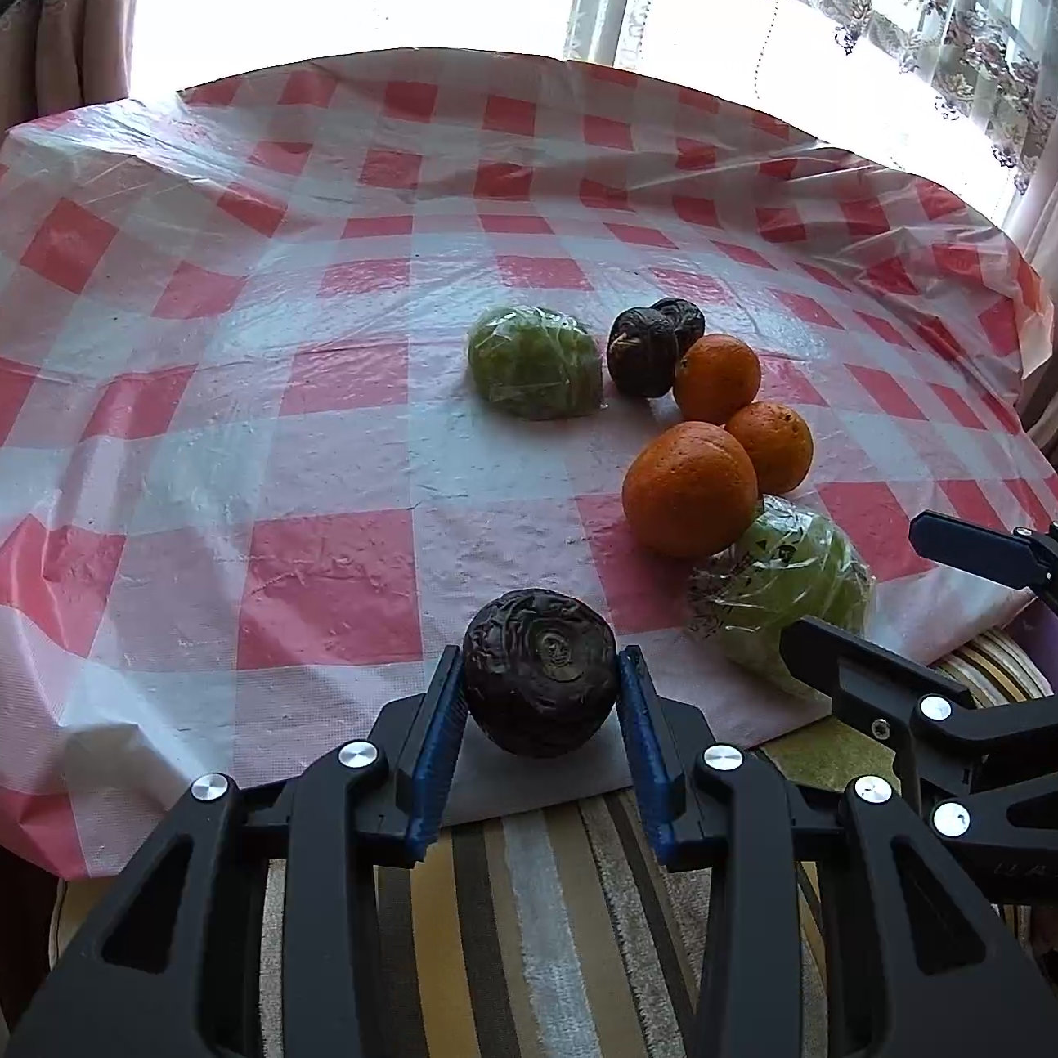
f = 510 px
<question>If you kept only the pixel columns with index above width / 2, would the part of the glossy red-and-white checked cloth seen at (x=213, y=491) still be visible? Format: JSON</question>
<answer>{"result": "no"}</answer>
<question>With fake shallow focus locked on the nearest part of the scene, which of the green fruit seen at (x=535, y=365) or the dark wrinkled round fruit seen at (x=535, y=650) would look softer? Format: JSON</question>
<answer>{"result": "the green fruit"}</answer>
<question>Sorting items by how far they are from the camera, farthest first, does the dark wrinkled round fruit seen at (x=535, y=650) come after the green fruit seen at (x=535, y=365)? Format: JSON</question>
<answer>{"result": "yes"}</answer>
